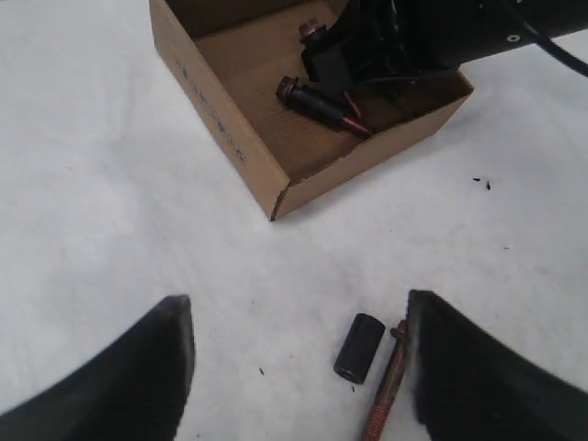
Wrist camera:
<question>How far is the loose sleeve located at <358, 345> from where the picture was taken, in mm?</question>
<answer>249 millimeters</answer>
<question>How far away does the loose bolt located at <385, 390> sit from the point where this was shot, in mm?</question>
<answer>248 millimeters</answer>
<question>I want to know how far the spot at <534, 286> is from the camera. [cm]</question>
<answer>31.9 centimeters</answer>
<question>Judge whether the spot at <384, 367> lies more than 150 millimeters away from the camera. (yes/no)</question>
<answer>yes</answer>
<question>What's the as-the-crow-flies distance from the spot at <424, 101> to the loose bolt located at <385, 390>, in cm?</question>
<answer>19.7 centimeters</answer>
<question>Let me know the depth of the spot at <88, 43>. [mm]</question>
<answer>321 millimeters</answer>
